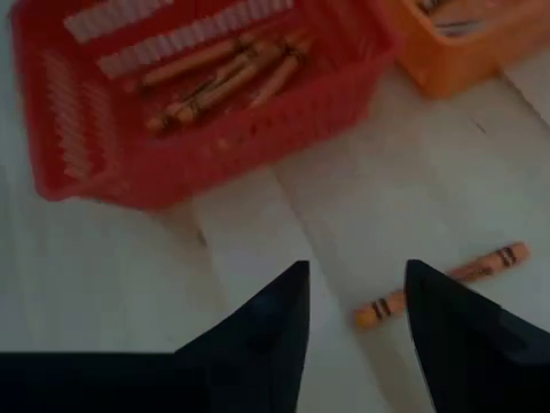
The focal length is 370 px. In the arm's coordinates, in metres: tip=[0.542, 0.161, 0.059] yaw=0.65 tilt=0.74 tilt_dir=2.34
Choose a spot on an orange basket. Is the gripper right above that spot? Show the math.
Orange basket: pixel (449, 62)
Spot straight below the gripper: (363, 299)
Error right in the image ≈ 0.040 m
Error up in the image ≈ 0.093 m
Image right, in the arm's axes = (cos(yaw), sin(yaw)) = (cos(0.65), sin(0.65)) = (0.796, 0.605)
Image up, in the arm's axes = (-sin(yaw), cos(yaw)) = (-0.605, 0.796)
Move = error right · image right + error up · image up = 0.040 · (0.796, 0.605) + 0.093 · (-0.605, 0.796) = (-0.024, 0.098) m
Goal = tip + move = (0.542, 0.161) + (-0.024, 0.098) = (0.518, 0.259) m
Distance to move = √((-0.024)² + 0.098²) = 0.101 m
Lined up (within 0.02 m)? 0.101 ≥ 0.02, so no
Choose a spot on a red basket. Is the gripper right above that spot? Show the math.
Red basket: pixel (87, 41)
Spot straight below the gripper: (363, 299)
Error right in the image ≈ -0.138 m
Error up in the image ≈ 0.129 m
Image right, in the arm's axes = (cos(yaw), sin(yaw)) = (cos(0.65), sin(0.65)) = (0.796, 0.605)
Image up, in the arm's axes = (-sin(yaw), cos(yaw)) = (-0.605, 0.796)
Move = error right · image right + error up · image up = -0.138 · (0.796, 0.605) + 0.129 · (-0.605, 0.796) = (-0.188, 0.019) m
Goal = tip + move = (0.542, 0.161) + (-0.188, 0.019) = (0.354, 0.180) m
Distance to move = √((-0.188)² + 0.019²) = 0.189 m
Lined up (within 0.02 m)? 0.189 ≥ 0.02, so no
